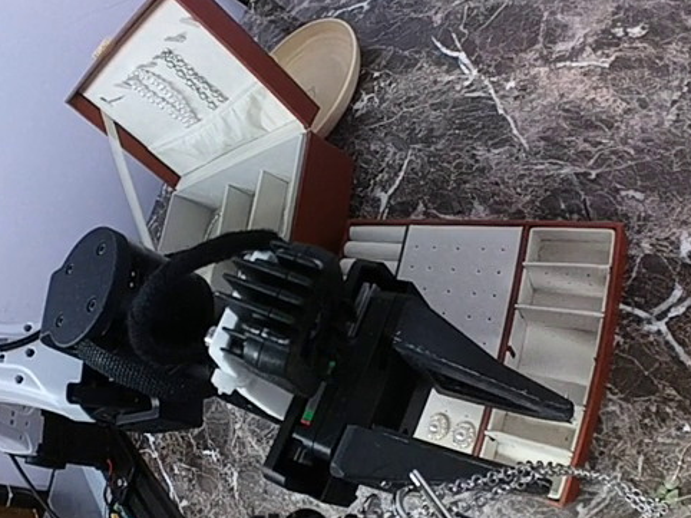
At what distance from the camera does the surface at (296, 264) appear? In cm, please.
Roughly 12.4 centimetres.

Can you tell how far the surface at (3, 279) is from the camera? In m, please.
Roughly 0.634 metres.

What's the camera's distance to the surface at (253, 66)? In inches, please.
Roughly 14.5 inches.

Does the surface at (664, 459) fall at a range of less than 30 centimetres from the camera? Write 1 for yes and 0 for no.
1

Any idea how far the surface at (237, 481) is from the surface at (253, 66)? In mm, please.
Roughly 360 millimetres.

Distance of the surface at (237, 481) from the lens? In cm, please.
Roughly 41.0 centimetres.

